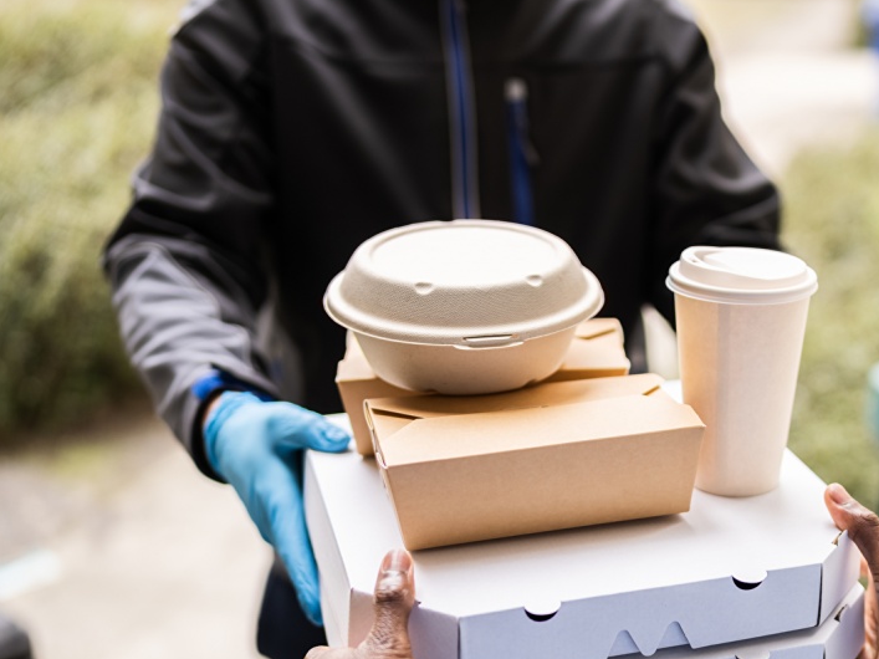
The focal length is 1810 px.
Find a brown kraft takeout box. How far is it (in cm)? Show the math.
Location: (535, 459)
Edges: (382, 470), (699, 444)
Size in pixels = sqrt((699 - 382)^2 + (470 - 444)^2) = 318 px
True size: about 18.9 cm
Distance = focal length * true size / size in pixels = 1810 * 18.9 / 318 = 107.6 cm
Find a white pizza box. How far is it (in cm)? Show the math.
Location: (581, 576)
Edges: (321, 580), (857, 571)
Size in pixels = sqrt((857 - 321)^2 + (580 - 571)^2) = 536 px
True size: about 31.3 cm
Distance = focal length * true size / size in pixels = 1810 * 31.3 / 536 = 105.7 cm
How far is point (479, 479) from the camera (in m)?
1.052
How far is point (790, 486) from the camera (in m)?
1.159
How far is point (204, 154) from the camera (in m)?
1.348
